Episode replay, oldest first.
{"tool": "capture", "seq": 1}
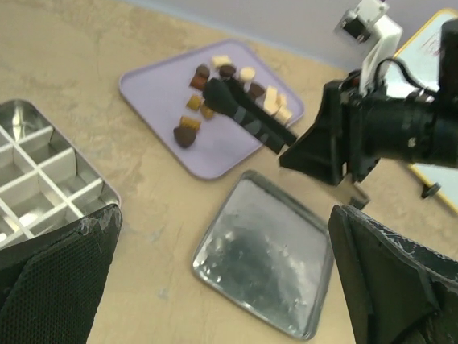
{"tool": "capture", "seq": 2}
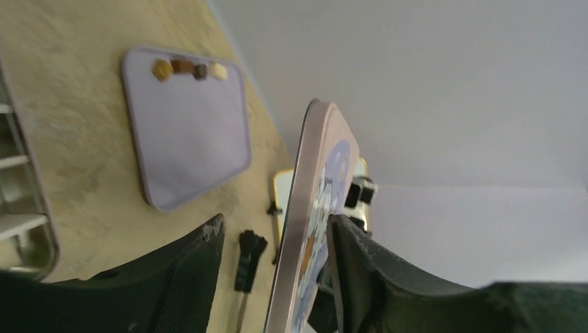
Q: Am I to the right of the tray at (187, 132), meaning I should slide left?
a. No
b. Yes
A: b
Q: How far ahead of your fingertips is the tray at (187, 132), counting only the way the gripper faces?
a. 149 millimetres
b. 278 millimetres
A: b
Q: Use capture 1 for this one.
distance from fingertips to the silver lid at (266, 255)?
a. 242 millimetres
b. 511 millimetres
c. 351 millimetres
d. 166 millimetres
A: c
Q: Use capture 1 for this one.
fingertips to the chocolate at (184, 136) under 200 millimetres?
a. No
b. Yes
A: a
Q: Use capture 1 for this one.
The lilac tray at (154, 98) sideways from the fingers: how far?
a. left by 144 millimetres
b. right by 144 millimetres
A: a
